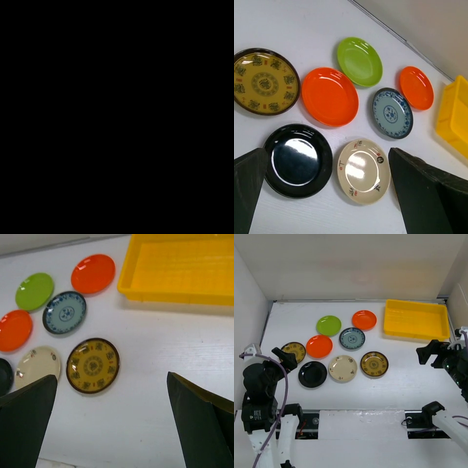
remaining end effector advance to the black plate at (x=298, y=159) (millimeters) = 137
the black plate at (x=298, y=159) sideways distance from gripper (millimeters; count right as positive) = -70
